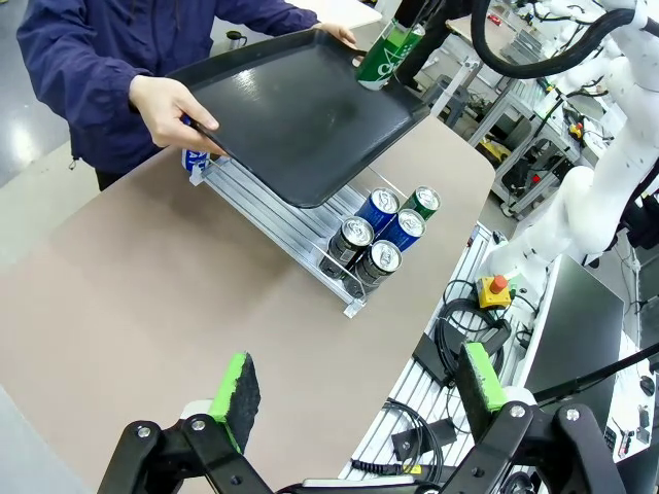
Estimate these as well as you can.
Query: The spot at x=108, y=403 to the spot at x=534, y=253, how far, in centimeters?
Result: 97.1 centimeters
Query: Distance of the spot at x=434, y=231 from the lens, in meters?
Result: Estimated at 0.797 meters.
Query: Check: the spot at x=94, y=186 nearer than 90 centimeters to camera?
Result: nope
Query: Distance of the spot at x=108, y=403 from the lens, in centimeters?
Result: About 42.2 centimeters.
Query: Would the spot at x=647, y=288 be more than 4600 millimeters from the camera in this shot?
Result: nope
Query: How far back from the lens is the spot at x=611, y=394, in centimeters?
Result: I'd estimate 81.4 centimeters.
